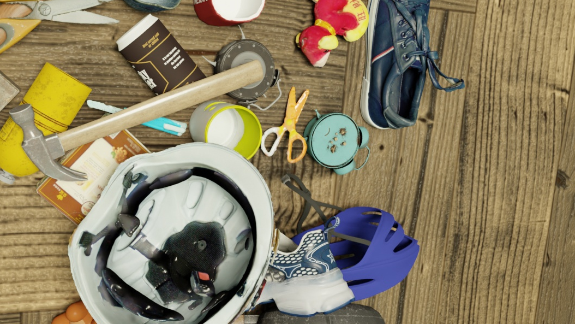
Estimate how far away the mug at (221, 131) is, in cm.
73.1
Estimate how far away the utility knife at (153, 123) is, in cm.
71.8
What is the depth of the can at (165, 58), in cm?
70.9
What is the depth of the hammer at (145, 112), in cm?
66.8
